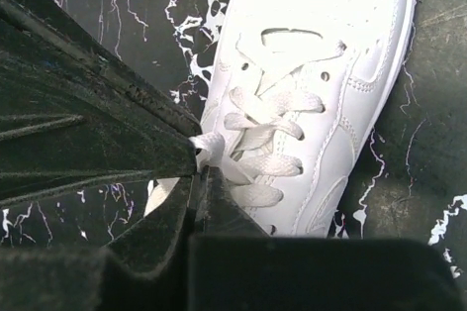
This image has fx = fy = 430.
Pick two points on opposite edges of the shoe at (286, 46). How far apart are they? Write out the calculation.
True size ≈ 8.5 cm
Endpoints: (222, 27), (394, 80)
Size in the image = √((394 - 222)² + (80 - 27)²) = 180 px
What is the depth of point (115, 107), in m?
0.12
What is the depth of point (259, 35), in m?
0.19
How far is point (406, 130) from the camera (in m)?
0.23
